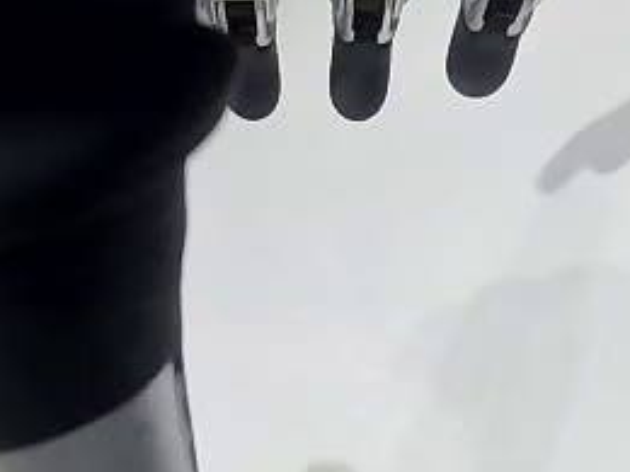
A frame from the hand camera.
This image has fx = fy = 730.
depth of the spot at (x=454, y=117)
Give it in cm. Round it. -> Approximately 29 cm
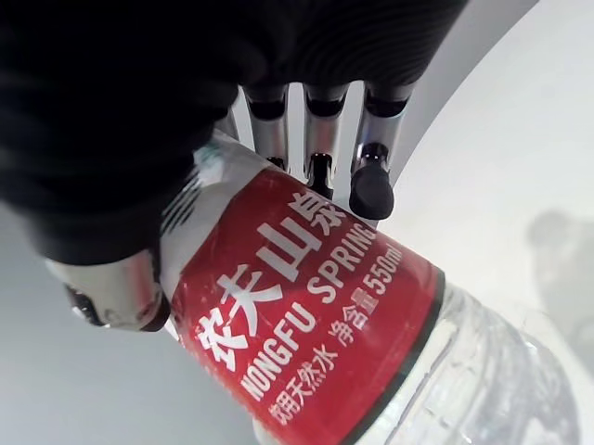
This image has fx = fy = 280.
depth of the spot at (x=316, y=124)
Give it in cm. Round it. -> Approximately 13 cm
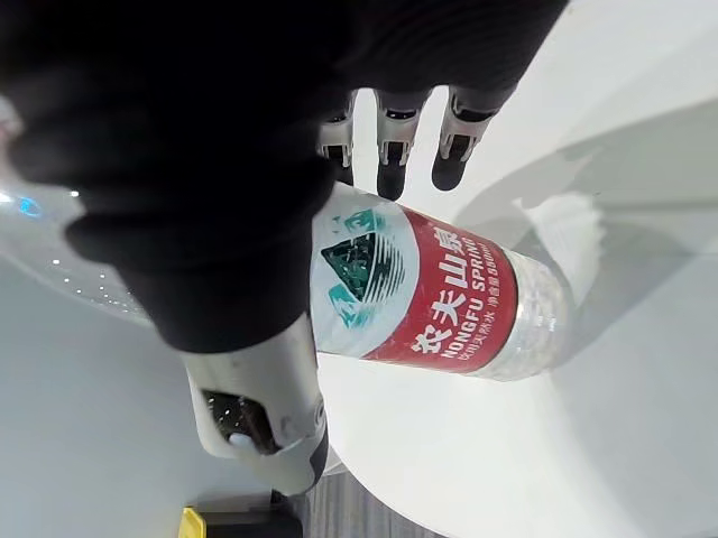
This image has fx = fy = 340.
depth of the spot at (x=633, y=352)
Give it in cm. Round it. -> Approximately 11 cm
